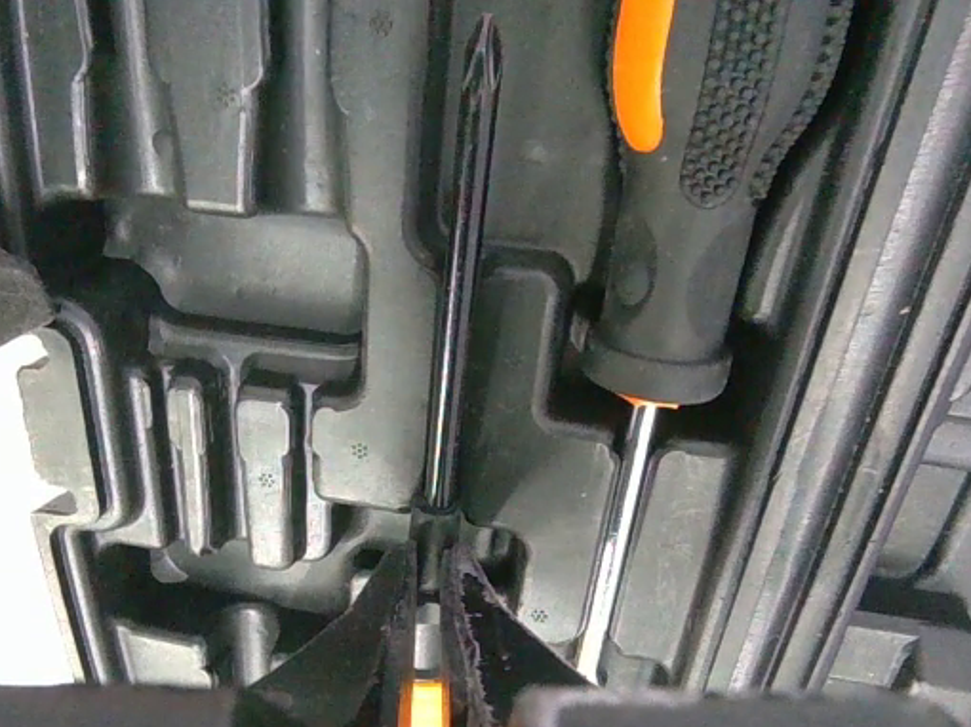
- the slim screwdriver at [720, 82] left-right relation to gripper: right
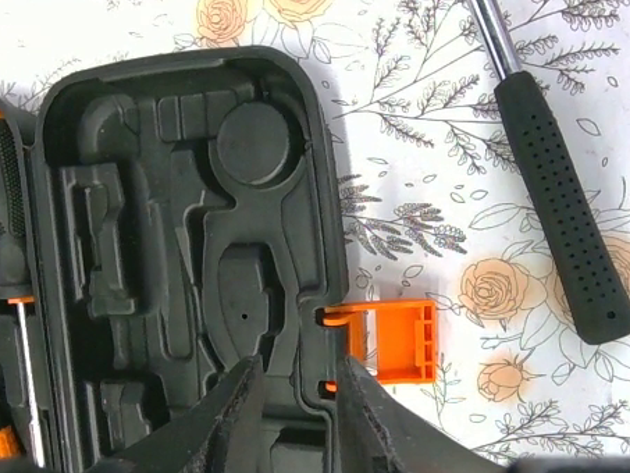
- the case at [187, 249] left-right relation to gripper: left
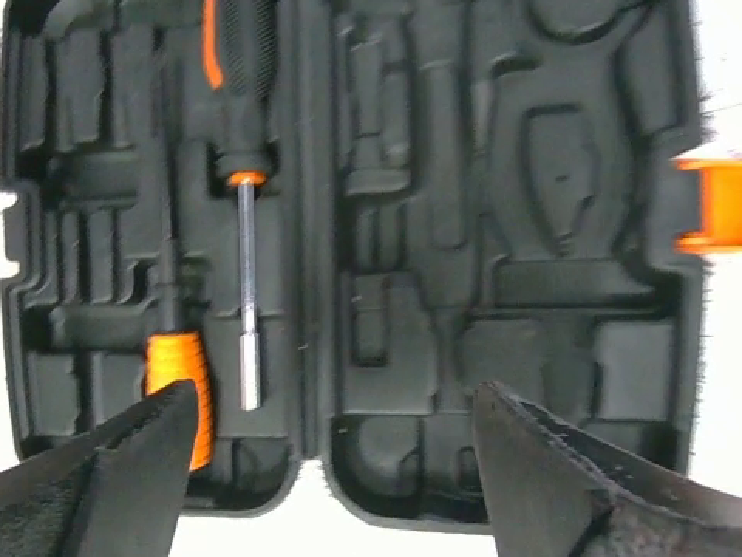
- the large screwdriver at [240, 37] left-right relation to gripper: left
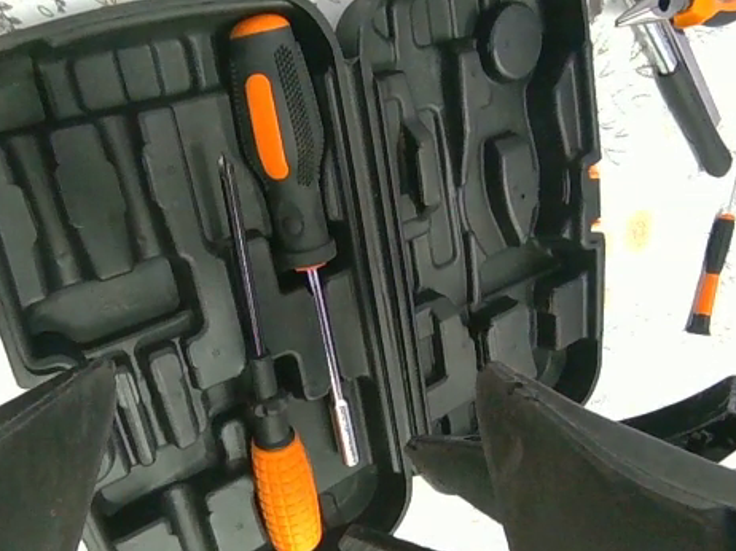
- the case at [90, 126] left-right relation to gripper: left
